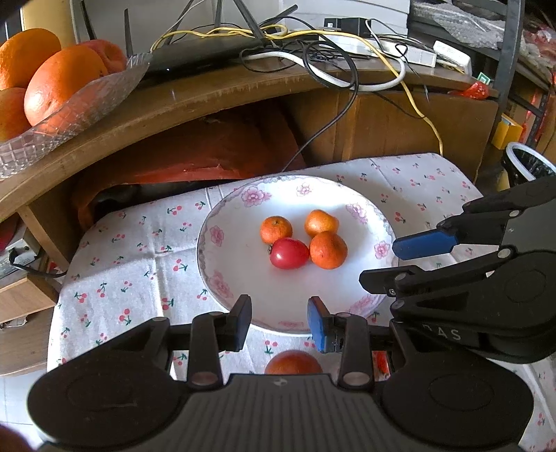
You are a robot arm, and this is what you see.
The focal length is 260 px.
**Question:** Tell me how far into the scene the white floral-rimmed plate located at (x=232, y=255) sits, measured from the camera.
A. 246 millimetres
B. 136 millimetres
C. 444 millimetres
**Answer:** A

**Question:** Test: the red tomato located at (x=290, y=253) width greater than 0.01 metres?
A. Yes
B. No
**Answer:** A

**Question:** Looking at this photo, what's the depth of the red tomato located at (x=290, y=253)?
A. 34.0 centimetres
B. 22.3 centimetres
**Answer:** B

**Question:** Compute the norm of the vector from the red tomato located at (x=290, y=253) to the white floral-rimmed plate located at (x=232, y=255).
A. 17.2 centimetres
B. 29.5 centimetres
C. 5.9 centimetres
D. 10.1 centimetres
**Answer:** C

